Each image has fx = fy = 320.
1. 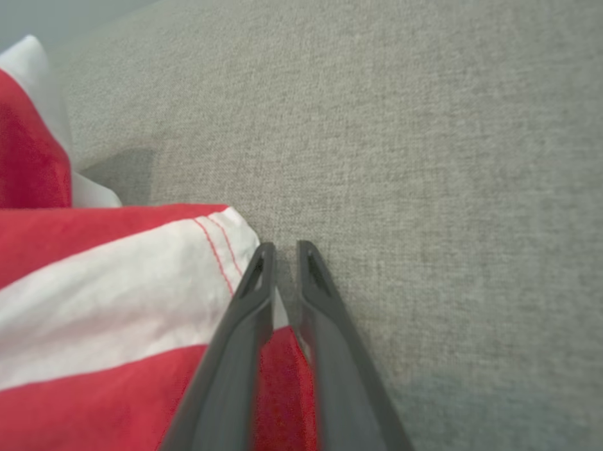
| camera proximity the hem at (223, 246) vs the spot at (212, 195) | hem at (223, 246) |
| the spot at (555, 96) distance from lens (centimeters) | 10 |
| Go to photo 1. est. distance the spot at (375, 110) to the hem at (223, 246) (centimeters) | 7 |
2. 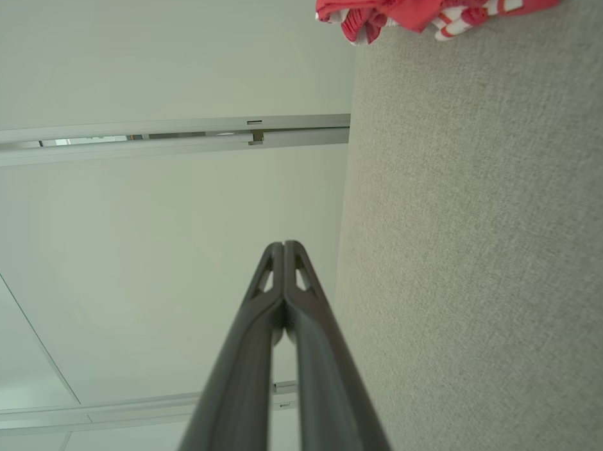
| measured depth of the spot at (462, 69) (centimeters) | 19 |
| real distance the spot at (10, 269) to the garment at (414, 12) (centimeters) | 109 |
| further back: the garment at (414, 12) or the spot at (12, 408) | spot at (12, 408) |
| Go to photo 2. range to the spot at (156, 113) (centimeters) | 69 |
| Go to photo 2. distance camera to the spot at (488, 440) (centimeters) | 19 |
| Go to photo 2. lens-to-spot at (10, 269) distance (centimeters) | 78 |
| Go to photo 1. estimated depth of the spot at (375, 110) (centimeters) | 12 |
